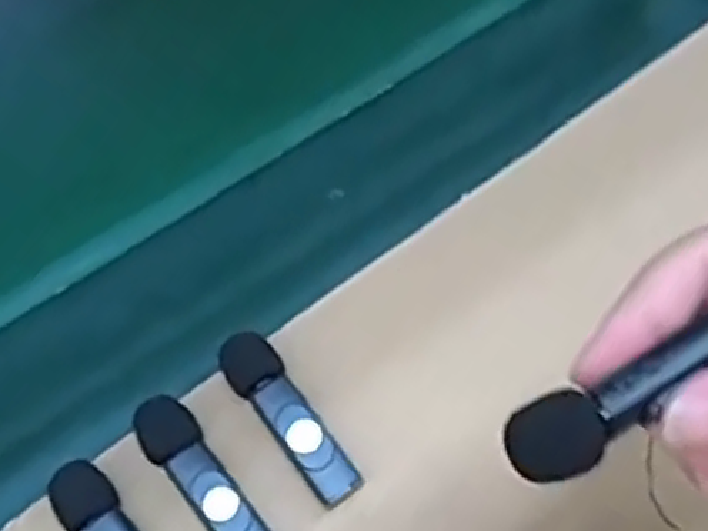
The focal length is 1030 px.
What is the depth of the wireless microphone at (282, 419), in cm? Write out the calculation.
Opposite edges: (229, 337), (349, 496)
Actual size across the line of sight: about 6.7 cm
Size in pixels = sqrt((349 - 229)^2 + (496 - 337)^2) = 199 px
Distance from the camera = focal length * actual size / size in pixels = 1030 * 6.7 / 199 = 34.7 cm
